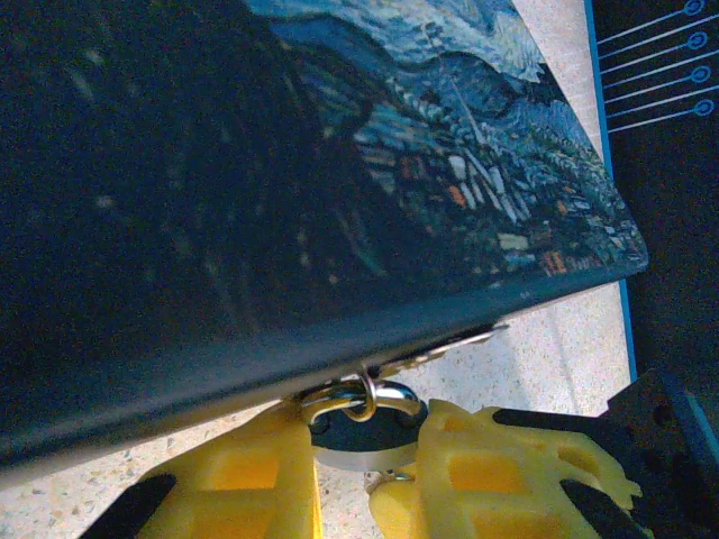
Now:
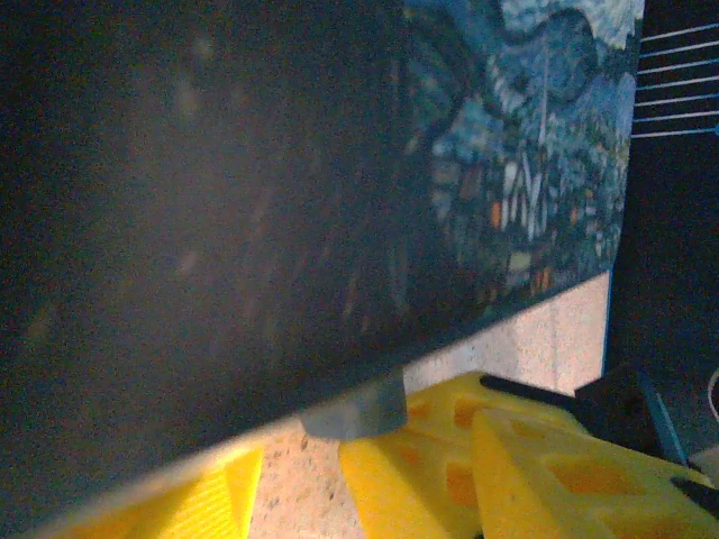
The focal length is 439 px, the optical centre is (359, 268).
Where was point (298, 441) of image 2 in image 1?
hidden
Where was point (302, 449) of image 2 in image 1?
hidden
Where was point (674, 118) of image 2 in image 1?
[654, 105]
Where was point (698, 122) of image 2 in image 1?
[677, 106]
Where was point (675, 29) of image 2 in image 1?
[637, 24]
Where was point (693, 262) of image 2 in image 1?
[702, 240]
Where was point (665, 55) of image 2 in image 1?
[632, 49]
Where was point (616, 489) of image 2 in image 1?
on the gripper
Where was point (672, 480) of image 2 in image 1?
on the gripper
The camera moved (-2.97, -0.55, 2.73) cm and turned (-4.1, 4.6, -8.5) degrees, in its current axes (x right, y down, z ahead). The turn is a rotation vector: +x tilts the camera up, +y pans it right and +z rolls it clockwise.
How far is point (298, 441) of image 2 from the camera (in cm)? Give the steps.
Same point in image 1: hidden, so can't triangulate
Depth by eye ≈ 13.6 cm
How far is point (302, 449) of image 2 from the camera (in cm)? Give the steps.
Same point in image 1: hidden, so can't triangulate
Depth by eye ≈ 13.8 cm
